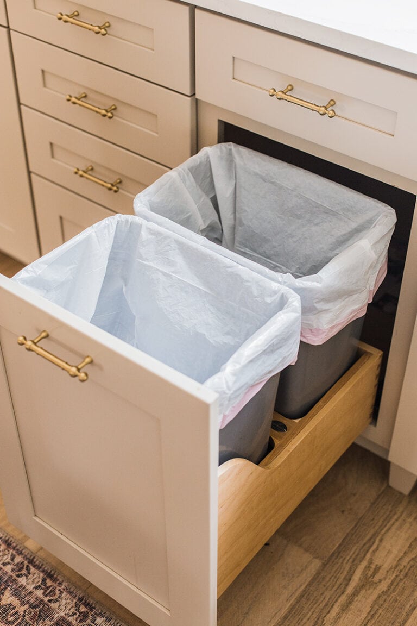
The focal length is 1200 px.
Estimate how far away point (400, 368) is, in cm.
175.9
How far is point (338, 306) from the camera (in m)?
1.570
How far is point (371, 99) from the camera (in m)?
1.553
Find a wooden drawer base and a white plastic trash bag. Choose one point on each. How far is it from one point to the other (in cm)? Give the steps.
Wooden drawer base: pixel (290, 465), depth ~ 162.6 cm
White plastic trash bag: pixel (176, 302), depth ~ 160.7 cm
Offset across the image ~ 27.0 cm
Depth offset = 162.6 - 160.7 = 1.9 cm
Total distance = sqrt(offset across the image**2 + depth offset**2) = sqrt(27.0**2 + 1.9**2) = 27.1 cm
